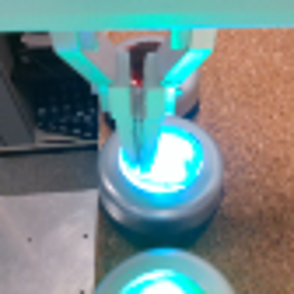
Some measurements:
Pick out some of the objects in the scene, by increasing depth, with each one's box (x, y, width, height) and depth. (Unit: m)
1. round silver push light: [94, 248, 140, 46]; 0.156 m
2. round silver push light: [98, 116, 126, 126]; 0.177 m
3. white metal plate: [0, 189, 98, 105]; 0.670 m
4. black keyboard: [35, 80, 63, 60]; 1.851 m

